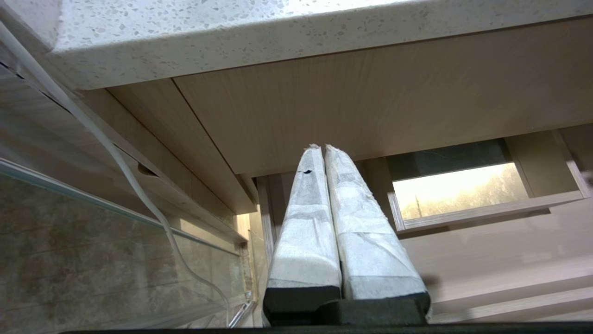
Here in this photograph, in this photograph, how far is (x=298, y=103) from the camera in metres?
0.320

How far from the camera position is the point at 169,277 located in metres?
0.397

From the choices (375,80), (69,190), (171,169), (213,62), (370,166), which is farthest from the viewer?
(370,166)

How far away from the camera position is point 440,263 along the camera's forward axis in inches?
25.89

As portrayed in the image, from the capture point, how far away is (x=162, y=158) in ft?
1.132

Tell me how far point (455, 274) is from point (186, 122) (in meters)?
0.646

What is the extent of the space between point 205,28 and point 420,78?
0.230 m

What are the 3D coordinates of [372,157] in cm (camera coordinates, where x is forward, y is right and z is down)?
(54.1, 14.1, -2.9)

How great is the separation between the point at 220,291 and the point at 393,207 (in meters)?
0.385

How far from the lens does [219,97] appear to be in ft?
0.940

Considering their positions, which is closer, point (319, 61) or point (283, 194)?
point (319, 61)

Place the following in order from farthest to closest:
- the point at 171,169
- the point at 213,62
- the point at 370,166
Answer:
the point at 370,166 → the point at 171,169 → the point at 213,62

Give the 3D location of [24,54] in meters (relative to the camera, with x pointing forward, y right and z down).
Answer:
(0.163, -0.151, -0.066)

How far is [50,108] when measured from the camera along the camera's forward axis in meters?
0.199

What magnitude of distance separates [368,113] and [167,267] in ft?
1.095

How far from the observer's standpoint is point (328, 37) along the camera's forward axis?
0.668 ft

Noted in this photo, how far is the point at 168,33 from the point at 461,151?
75.3 cm

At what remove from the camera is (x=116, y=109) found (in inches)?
10.32

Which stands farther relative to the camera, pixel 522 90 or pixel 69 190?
pixel 522 90

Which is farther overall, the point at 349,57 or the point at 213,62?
the point at 349,57

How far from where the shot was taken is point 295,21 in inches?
7.43

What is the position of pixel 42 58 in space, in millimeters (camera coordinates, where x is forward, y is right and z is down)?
(180, -155, -70)

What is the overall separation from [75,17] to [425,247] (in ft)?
2.303
